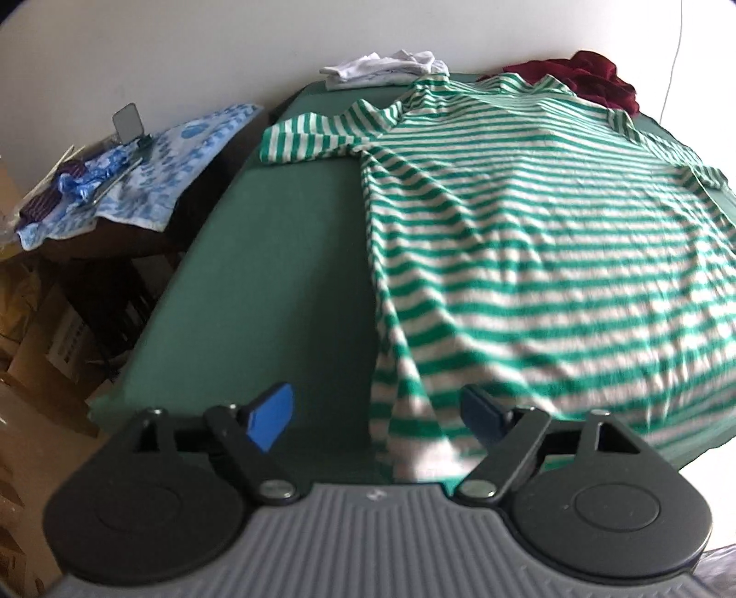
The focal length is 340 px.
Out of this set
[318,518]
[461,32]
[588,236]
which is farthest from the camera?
[461,32]

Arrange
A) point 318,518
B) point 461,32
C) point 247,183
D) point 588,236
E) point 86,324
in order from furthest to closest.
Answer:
point 86,324 > point 461,32 > point 247,183 > point 588,236 > point 318,518

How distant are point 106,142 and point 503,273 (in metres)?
1.066

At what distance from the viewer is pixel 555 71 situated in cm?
54.9

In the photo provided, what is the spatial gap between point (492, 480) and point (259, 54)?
89.9 centimetres

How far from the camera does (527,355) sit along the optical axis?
176mm

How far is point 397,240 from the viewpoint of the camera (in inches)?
9.70

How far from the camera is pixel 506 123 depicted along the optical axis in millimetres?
368

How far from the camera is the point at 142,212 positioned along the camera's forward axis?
38.4 cm

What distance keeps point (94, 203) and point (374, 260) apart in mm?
538

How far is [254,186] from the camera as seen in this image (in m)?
0.339

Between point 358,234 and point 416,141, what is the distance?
0.594 feet

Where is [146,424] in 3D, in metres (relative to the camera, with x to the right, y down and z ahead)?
(-0.064, 0.033, 0.075)

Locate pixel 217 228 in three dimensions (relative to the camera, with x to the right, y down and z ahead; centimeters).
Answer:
(-15.0, -7.2, 29.1)

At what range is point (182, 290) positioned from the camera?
0.788 ft

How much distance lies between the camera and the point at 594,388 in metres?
0.159

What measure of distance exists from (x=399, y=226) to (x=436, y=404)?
149 mm

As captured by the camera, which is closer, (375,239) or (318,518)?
(318,518)

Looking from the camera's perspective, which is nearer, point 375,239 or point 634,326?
point 634,326

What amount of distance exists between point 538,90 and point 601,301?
45.2cm

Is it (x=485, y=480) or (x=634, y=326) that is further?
(x=634, y=326)

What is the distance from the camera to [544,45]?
23.17 inches

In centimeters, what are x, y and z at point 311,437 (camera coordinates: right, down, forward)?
(-3.4, 6.9, 16.5)
